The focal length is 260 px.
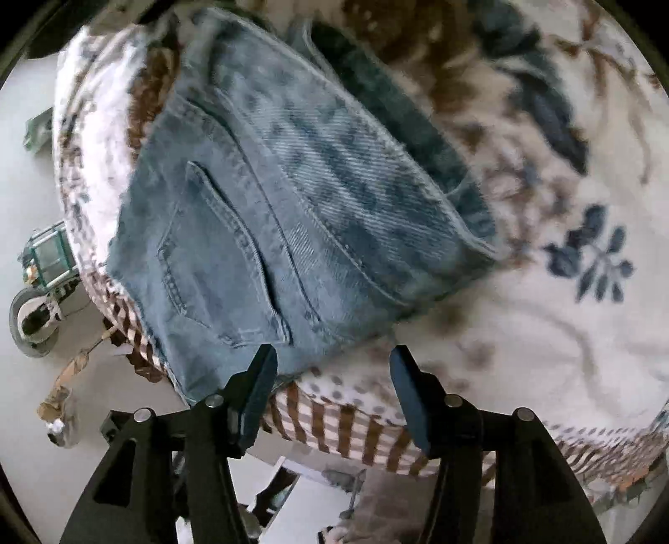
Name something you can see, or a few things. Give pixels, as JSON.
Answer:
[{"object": "bed", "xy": [564, 355]}]

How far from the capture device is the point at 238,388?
79 millimetres

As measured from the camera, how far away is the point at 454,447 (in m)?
0.054
